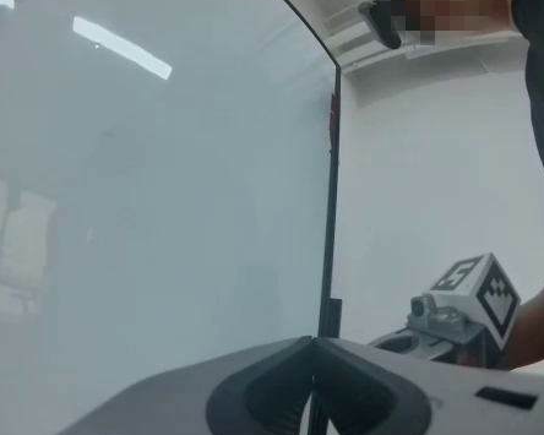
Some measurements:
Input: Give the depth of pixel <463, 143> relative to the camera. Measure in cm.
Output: 66 cm
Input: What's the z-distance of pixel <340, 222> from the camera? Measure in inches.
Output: 35 in
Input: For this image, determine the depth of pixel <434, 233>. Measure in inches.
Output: 26 in
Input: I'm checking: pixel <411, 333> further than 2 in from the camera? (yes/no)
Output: yes
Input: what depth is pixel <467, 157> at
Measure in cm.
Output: 63 cm
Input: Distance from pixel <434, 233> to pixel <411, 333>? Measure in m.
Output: 0.80 m
